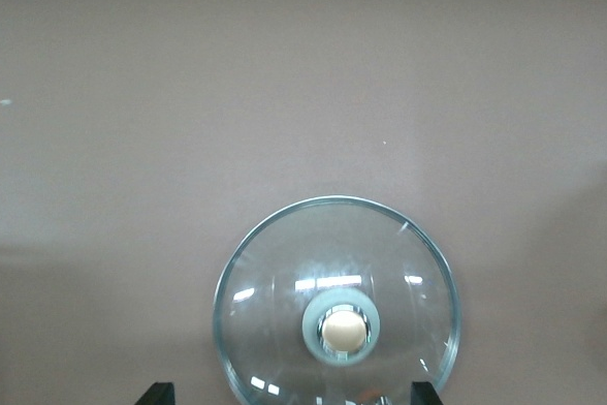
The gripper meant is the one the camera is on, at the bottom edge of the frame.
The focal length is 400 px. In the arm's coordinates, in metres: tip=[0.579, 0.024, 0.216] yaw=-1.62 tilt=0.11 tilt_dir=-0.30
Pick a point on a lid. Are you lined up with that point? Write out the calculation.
Lid: at (337, 318)
Spot straight below the gripper: (303, 307)
Gap right in the picture: about 0.029 m
Gap up in the picture: about -0.002 m
Picture right, in the arm's axes = (cos(yaw), sin(yaw)) = (cos(-1.62), sin(-1.62)) = (-0.049, -0.999)
Picture up, in the arm's axes = (-sin(yaw), cos(yaw)) = (0.999, -0.049)
Move = gap right * picture right + gap up * picture up = 0.029 * (-0.049, -0.999) + (-0.002) * (0.999, -0.049) = (-0.003, -0.029) m
Target = tip + move = (0.579, 0.024) + (-0.003, -0.029) = (0.576, -0.005) m
Distance to move = sqrt((-0.003)^2 + (-0.029)^2) = 0.029 m
Lined up (within 0.02 m)? 0.029 >= 0.02, so no
